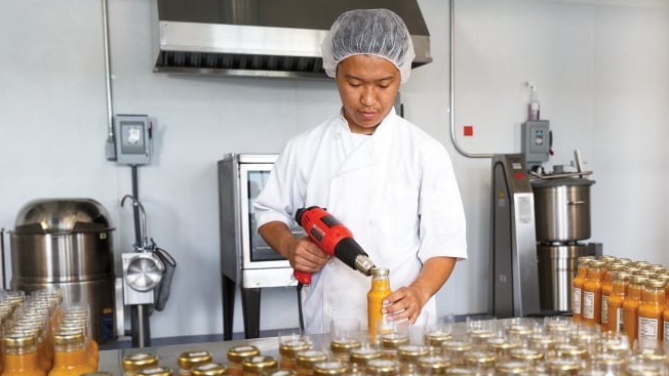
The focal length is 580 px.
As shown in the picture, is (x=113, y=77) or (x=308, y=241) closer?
(x=308, y=241)

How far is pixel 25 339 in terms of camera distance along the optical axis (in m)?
0.92

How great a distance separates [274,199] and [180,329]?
82.8 inches

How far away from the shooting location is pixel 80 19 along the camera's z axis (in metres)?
3.27

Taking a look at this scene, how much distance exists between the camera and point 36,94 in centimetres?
326

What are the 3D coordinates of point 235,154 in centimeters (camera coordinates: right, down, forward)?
(-56, -19, 326)

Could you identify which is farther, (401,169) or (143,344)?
(143,344)

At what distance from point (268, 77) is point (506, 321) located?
252cm

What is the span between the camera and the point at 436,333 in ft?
3.29

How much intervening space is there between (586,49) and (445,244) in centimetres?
318

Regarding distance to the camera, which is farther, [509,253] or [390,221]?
[509,253]

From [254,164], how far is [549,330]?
82.5 inches

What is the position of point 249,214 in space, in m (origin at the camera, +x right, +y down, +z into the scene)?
(-0.44, 0.14, 2.99)

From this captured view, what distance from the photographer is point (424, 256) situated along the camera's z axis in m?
1.59

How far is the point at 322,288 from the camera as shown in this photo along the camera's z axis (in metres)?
1.62

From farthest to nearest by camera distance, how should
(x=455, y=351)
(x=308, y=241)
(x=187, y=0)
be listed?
(x=187, y=0) > (x=308, y=241) > (x=455, y=351)

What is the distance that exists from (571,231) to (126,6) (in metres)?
2.95

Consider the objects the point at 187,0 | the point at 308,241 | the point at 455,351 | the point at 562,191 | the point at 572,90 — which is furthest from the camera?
the point at 572,90

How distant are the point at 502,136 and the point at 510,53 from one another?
58cm

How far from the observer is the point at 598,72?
13.5ft

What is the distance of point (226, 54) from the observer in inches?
123

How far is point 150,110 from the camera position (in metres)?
3.38

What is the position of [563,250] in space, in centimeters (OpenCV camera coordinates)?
(142, 39, 355)
